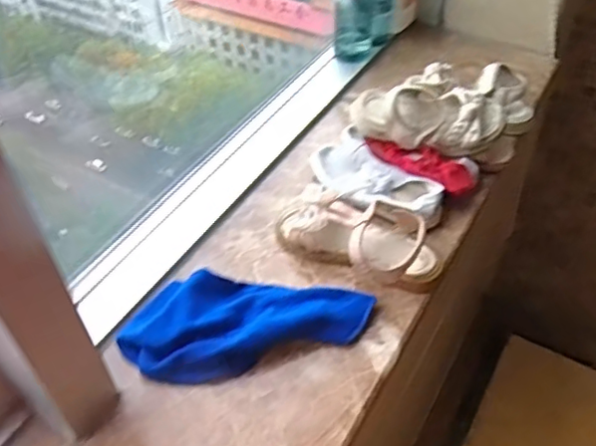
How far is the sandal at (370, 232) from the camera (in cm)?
70.7
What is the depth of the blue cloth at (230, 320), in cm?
64.2
